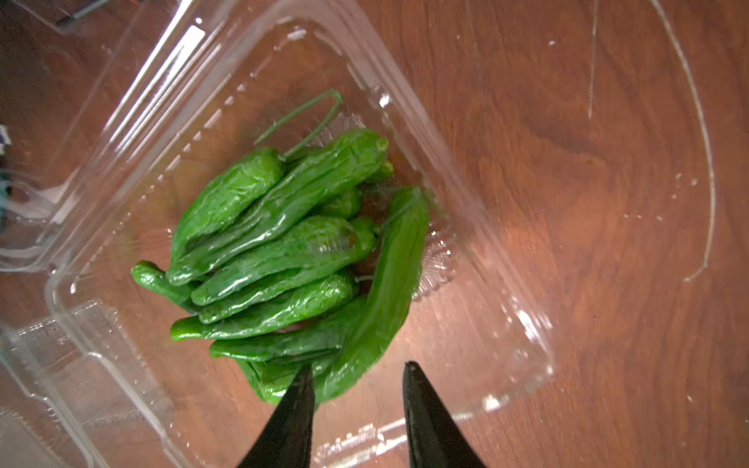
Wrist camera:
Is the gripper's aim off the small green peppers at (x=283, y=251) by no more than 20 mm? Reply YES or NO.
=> NO
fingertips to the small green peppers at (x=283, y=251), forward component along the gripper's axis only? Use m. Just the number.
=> 0.033
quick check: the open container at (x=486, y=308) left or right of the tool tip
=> right
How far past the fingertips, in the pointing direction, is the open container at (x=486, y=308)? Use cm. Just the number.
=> 4.3
